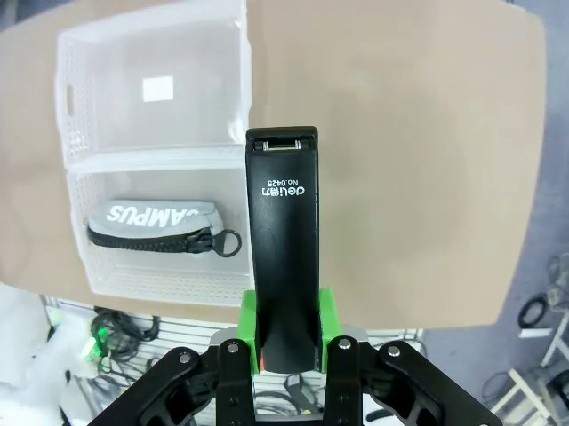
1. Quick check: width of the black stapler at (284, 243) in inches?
1.1
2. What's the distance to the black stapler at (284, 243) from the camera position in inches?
5.2
